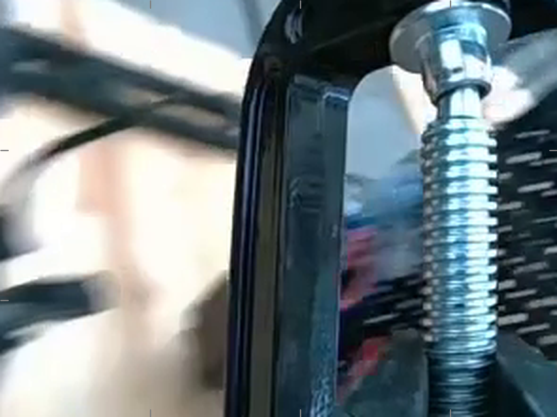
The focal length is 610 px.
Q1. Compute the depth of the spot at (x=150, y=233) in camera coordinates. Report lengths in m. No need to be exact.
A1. 0.63 m

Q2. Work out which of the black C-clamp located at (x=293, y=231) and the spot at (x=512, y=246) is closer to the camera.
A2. The black C-clamp located at (x=293, y=231)

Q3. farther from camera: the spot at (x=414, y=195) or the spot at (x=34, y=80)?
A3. The spot at (x=34, y=80)

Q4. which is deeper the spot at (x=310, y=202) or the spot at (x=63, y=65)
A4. The spot at (x=63, y=65)

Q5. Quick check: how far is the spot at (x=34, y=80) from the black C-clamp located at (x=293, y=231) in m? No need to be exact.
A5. 0.56 m

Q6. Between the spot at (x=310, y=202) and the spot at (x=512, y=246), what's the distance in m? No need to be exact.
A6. 0.31 m

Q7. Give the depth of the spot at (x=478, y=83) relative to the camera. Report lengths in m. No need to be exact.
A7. 0.09 m

